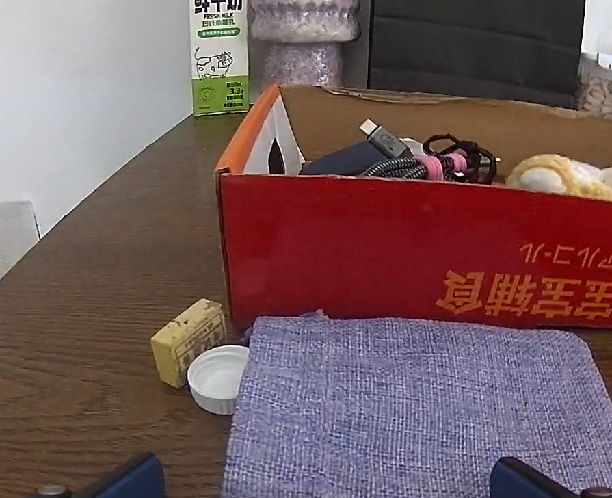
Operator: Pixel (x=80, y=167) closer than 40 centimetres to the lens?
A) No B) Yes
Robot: A)
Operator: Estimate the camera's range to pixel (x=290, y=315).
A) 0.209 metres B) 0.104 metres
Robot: A)
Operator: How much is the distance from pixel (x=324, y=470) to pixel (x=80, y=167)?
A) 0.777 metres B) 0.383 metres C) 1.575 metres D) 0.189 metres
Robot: A)
